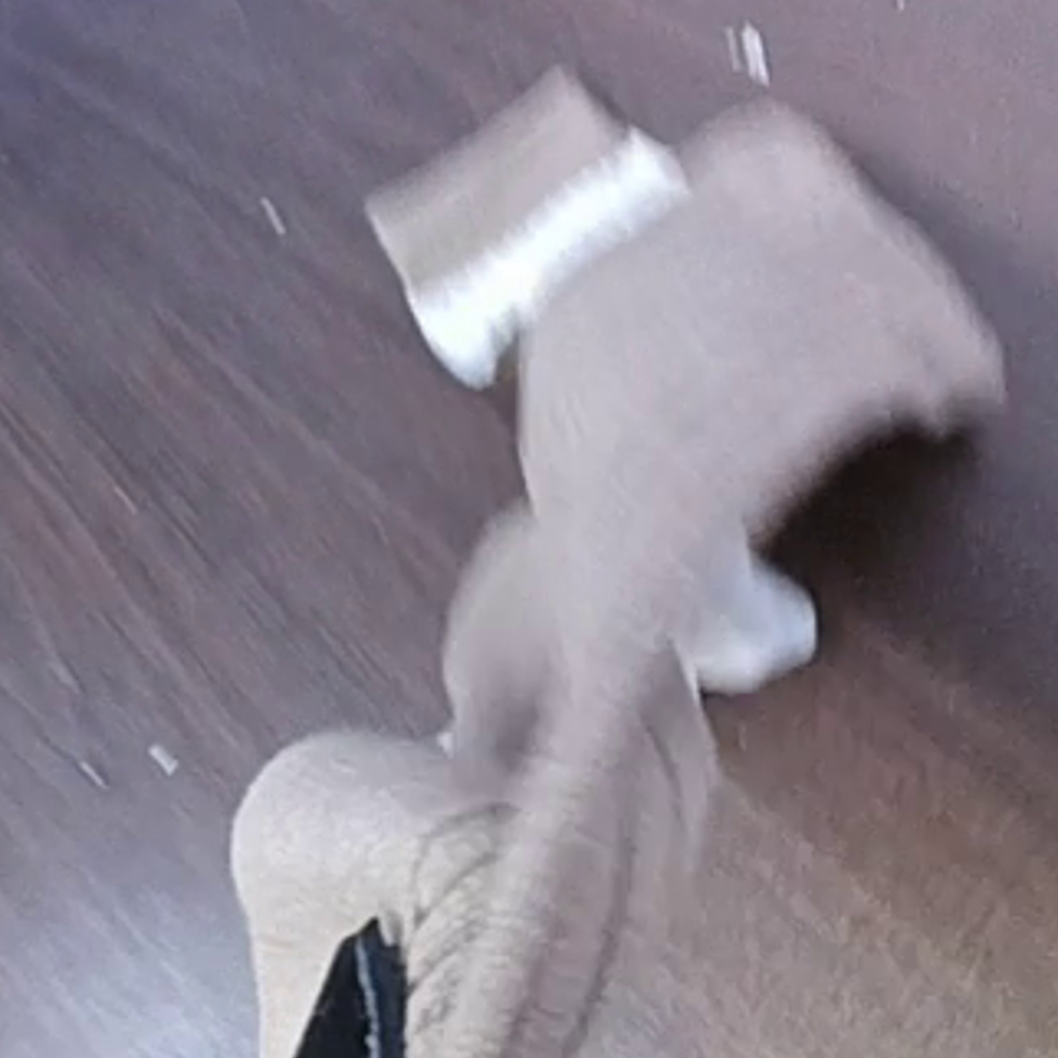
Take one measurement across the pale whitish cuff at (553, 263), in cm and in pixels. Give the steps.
Physical span ≈ 7.8 cm
Opposite edges: (432, 350), (683, 170)
Span in pixels = √((683 − 432)² + (350 − 170)²) = 309 px
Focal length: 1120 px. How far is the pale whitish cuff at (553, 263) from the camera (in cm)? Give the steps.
Distance from the camera = focal length × physical span / span in pixels = 1120 × 7.8 / 309 = 28.3 cm
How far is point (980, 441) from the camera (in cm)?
22.3
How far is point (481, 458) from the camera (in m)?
0.264
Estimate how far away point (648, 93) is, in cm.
29.2
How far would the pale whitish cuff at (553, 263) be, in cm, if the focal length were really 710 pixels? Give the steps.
Distance from the camera = focal length × physical span / span in pixels = 710 × 7.8 / 309 = 17.9 cm
